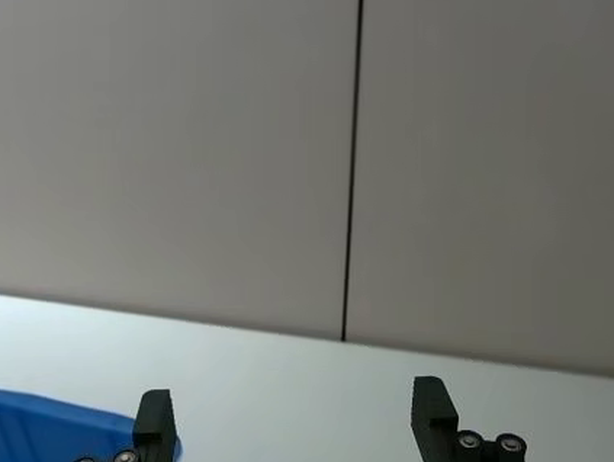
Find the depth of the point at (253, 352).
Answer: 55.2 centimetres, roughly.
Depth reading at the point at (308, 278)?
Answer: Maybe 54.9 centimetres.
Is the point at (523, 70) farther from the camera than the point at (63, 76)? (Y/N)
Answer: N
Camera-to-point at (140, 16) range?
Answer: The camera is 46.6 centimetres from the point at (140, 16).
